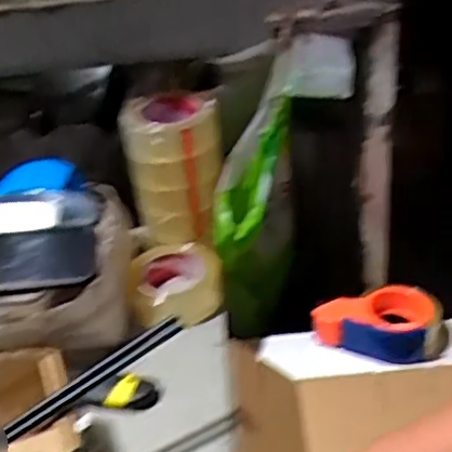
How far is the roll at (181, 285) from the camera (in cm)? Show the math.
Opposite edges: (128, 286), (222, 286)
Real size ≈ 11.6 cm
Size in pixels = 222 - 128 = 94 px
Focal length ≈ 660 px
Depth = focal length * real size / size in pixels = 660 * 11.6 / 94 = 81.4 cm
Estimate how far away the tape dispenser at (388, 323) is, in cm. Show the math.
Opposite edges: (313, 330), (442, 309)
Real size ≈ 16.4 cm
Size in pixels = sqrt((442 - 313)^2 + (330 - 309)^2) = 131 px
Depth = focal length * real size / size in pixels = 660 * 16.4 / 131 = 82.6 cm
